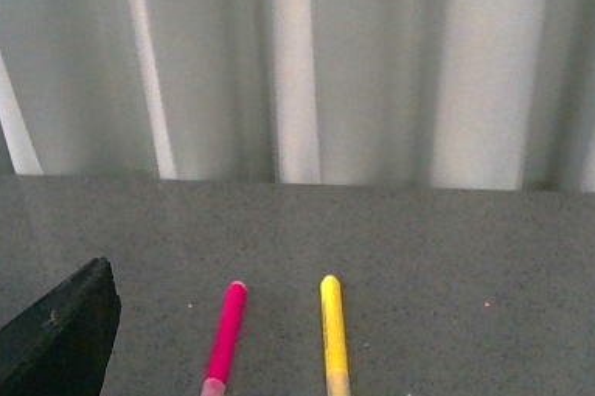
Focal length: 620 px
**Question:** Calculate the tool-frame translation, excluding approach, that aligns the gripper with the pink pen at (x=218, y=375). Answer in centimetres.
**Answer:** Go 7.3 centimetres left and 28.6 centimetres down.

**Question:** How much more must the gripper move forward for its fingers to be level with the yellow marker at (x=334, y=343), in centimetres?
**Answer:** The yellow marker at (x=334, y=343): 24.0 centimetres.

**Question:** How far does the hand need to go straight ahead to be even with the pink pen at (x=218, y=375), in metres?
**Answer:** Approx. 0.214 metres.

